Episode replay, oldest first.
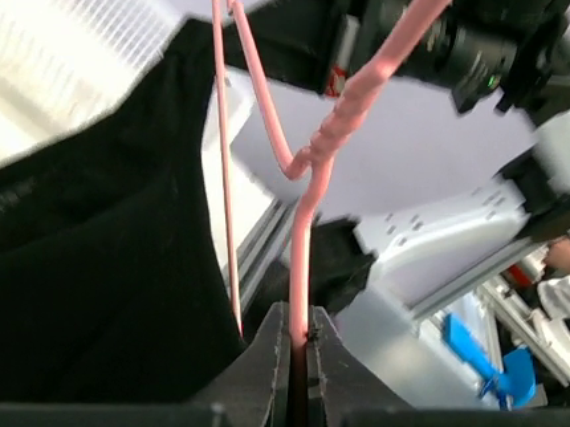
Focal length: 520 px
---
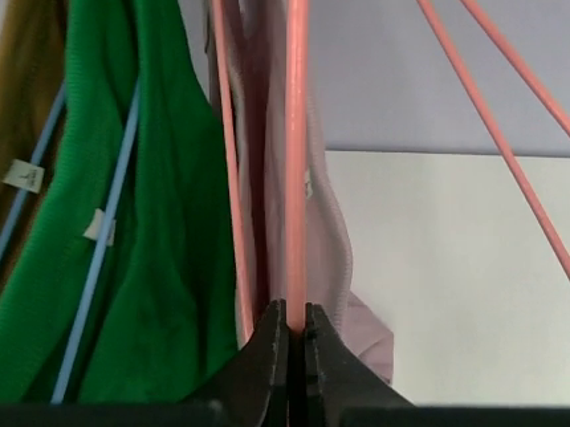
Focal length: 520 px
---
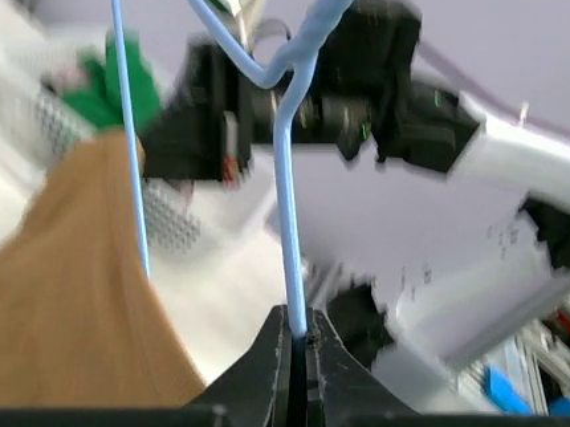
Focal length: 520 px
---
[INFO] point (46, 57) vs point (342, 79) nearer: point (342, 79)
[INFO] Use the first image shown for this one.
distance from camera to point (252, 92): 28.0 inches
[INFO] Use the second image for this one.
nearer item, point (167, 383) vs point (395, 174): point (167, 383)
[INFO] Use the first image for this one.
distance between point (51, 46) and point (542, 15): 16.0 inches
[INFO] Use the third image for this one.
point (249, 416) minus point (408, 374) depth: -31.1 inches
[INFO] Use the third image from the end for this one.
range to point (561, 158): 19.5 inches
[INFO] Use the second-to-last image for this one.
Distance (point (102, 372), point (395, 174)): 15.5 inches
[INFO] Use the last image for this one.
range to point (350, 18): 14.3 inches
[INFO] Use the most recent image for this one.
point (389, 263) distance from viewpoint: 36.5 inches
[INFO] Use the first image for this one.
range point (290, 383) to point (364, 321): 27.8 inches
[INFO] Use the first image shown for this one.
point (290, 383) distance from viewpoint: 3.6 inches
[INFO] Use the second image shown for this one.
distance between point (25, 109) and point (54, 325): 3.7 inches
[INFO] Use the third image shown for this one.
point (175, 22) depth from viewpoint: 36.1 inches
